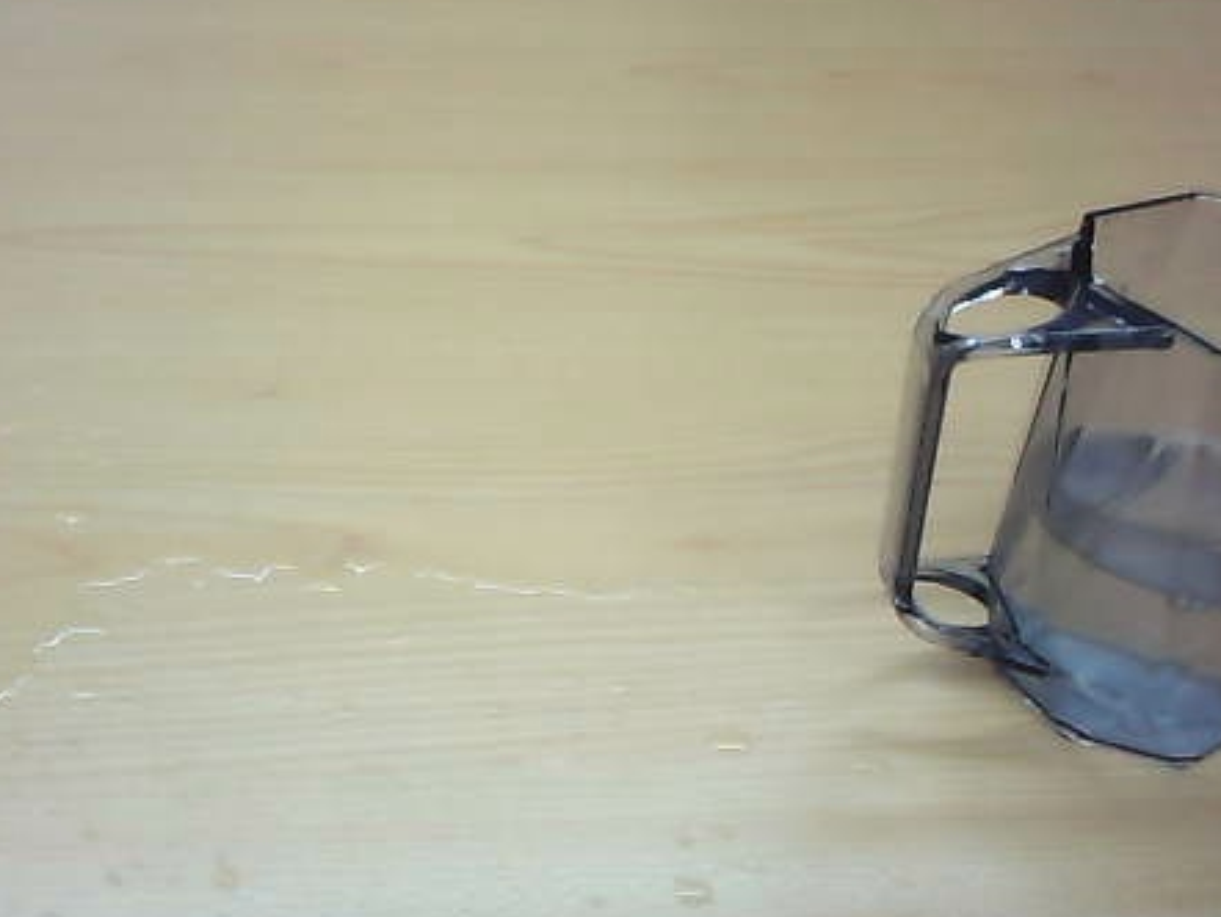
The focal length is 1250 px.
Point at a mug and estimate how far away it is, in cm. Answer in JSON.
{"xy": [1219, 476], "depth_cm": 22.8}
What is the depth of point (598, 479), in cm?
35.2
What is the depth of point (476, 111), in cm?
57.5
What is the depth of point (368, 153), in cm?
53.2
